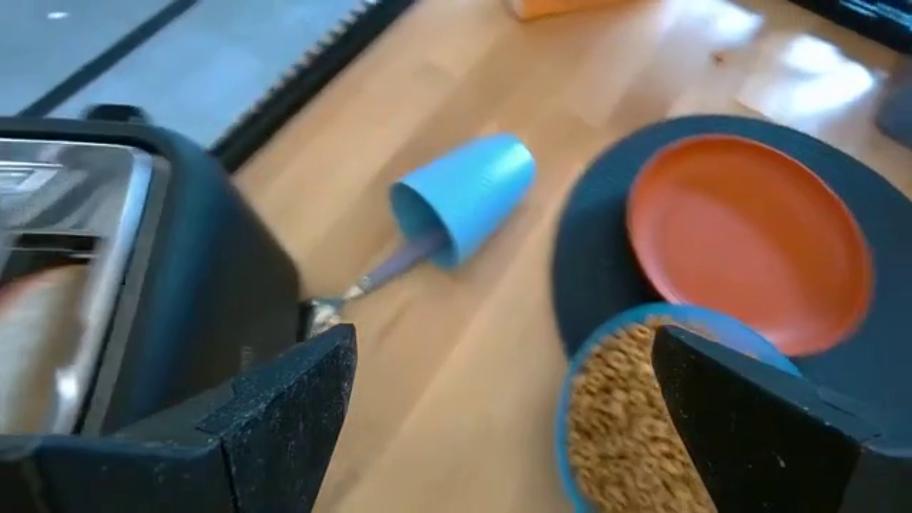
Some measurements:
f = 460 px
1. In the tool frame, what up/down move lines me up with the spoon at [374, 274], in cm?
8.1cm down
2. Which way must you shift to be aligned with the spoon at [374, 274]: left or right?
left
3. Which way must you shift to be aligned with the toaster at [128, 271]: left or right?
left
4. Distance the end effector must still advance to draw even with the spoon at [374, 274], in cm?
24.9cm
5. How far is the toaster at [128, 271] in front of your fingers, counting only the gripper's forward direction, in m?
0.067m
